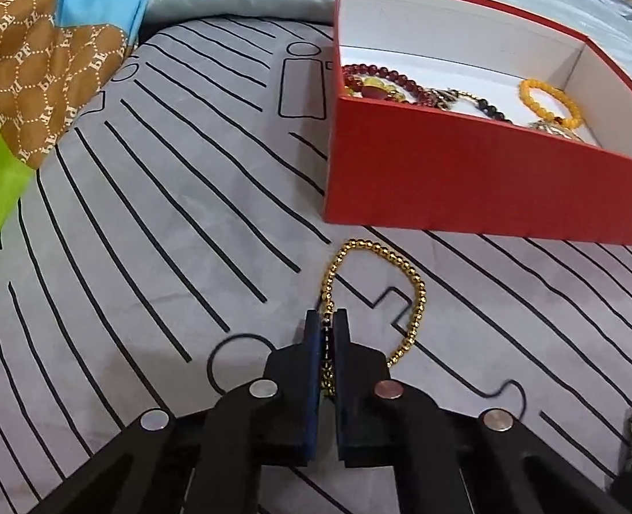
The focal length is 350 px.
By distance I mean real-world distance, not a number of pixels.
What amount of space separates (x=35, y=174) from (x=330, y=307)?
0.190 metres

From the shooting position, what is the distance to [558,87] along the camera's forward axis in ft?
0.805

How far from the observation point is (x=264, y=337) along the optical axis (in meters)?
0.127

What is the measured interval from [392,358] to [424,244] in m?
0.054

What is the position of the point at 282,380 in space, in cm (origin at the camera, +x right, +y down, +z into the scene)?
(-0.9, 3.2, 8.9)

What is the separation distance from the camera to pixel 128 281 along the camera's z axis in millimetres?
133

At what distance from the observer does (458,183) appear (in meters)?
0.127

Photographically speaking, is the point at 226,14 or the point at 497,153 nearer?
the point at 497,153

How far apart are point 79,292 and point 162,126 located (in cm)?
10.8

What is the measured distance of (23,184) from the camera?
180mm

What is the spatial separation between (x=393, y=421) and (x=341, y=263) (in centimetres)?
8.1

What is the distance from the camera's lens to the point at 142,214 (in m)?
0.150

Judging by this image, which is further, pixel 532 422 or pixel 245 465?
pixel 532 422

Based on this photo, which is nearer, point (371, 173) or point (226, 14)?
point (371, 173)

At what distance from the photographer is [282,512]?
95 mm

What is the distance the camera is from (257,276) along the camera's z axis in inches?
5.49

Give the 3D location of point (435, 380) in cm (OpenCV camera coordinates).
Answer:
(4.4, 4.7, 12.2)

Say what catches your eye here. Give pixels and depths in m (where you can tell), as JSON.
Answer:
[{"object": "yellow bead bracelet", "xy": [550, 99]}, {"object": "gold bead bracelet", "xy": [398, 298]}, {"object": "grey striped bedsheet", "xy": [154, 257], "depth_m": 0.139}, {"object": "red box", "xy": [487, 183], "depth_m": 0.125}]
